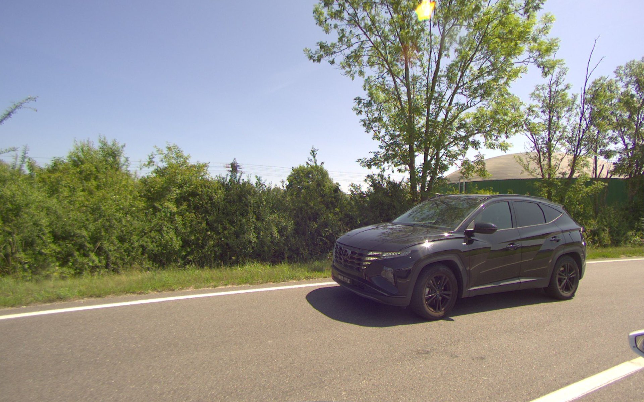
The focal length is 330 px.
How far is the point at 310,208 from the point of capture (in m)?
9.22

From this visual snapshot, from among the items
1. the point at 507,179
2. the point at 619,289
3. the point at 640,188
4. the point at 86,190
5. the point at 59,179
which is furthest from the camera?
the point at 507,179

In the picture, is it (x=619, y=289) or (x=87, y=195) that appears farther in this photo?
(x=87, y=195)

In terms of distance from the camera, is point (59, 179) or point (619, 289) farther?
point (59, 179)

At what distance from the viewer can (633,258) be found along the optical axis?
30.9ft

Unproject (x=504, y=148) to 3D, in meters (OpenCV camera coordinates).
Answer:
(6.04, -1.77, 11.09)

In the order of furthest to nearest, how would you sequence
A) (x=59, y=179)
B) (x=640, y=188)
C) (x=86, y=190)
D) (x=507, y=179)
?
(x=507, y=179)
(x=640, y=188)
(x=86, y=190)
(x=59, y=179)

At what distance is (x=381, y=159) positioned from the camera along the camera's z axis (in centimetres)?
1112

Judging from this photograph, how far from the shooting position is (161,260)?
7.24 metres

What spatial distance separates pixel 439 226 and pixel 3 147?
368 inches

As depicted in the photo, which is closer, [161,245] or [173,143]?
[161,245]

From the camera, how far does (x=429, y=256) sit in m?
4.24

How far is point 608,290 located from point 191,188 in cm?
883

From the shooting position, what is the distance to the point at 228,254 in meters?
7.69

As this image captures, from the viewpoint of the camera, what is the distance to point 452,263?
4.34 meters

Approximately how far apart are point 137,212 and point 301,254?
3.88 m

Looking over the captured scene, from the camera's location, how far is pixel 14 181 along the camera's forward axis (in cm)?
663

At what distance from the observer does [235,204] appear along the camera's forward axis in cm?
833

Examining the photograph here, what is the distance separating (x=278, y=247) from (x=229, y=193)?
183 cm

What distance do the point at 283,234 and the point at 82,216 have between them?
4.23 metres

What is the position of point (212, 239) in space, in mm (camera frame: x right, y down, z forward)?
(-2632, 821, 7758)

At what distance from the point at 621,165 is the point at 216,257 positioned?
2117 centimetres

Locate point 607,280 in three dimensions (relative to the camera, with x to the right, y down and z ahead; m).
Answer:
(5.58, 1.46, 6.50)
